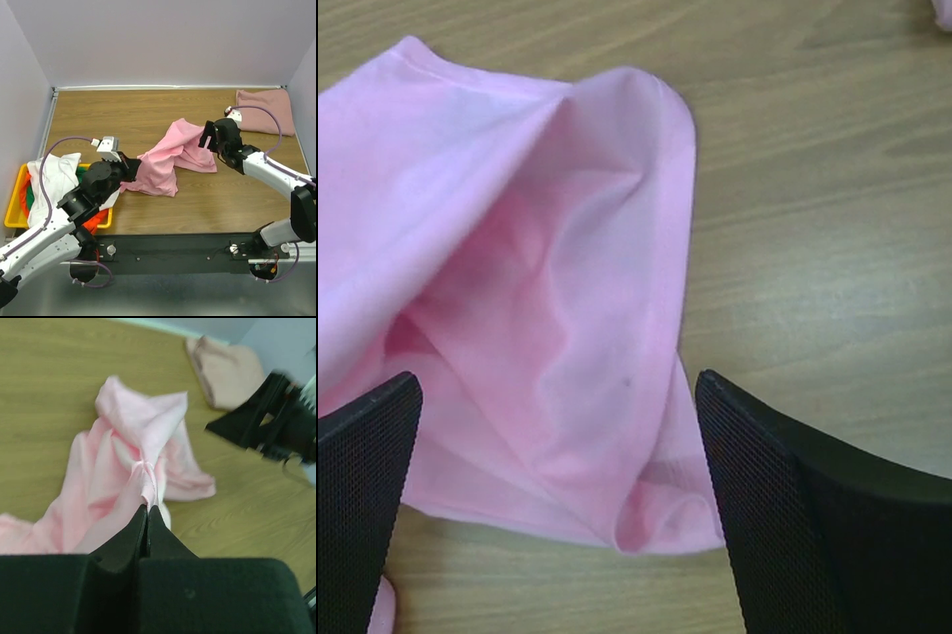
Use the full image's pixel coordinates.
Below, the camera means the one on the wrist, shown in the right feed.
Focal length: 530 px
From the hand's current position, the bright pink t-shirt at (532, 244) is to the left.
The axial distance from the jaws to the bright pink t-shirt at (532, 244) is 4 inches.
